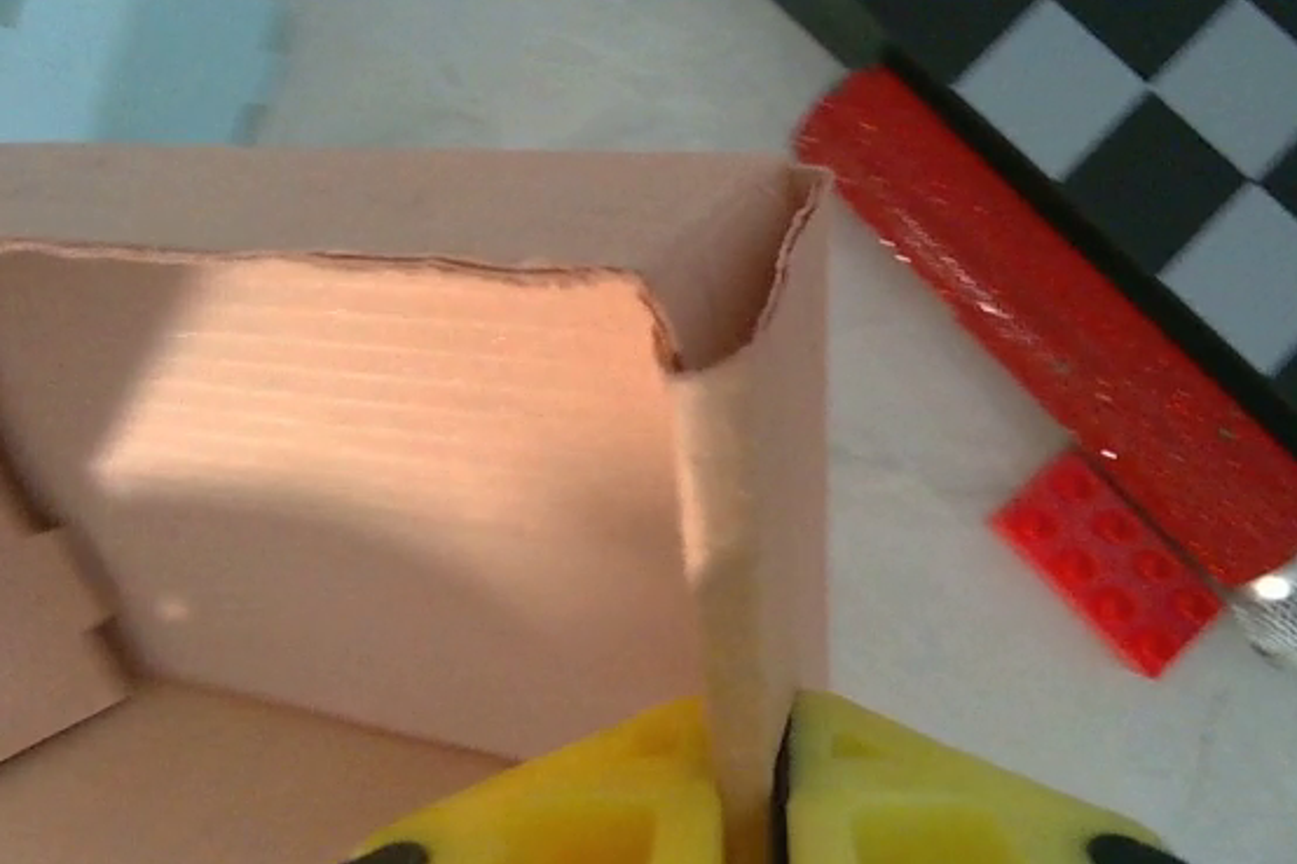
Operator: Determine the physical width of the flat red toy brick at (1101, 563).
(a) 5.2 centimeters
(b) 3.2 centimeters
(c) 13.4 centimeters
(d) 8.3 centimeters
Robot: b
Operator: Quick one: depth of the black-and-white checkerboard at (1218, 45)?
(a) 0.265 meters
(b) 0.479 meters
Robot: a
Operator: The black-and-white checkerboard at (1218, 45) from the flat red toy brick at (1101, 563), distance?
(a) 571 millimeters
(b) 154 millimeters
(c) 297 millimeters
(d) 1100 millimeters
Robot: b
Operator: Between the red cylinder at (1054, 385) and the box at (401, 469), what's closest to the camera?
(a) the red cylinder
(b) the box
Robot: b
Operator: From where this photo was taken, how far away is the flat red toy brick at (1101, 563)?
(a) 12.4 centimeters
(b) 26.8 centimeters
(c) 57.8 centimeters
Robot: b
